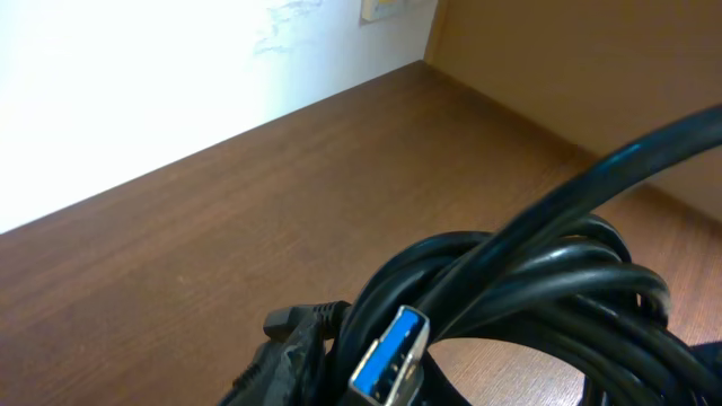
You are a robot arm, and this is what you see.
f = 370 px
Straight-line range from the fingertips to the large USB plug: 21 millimeters.
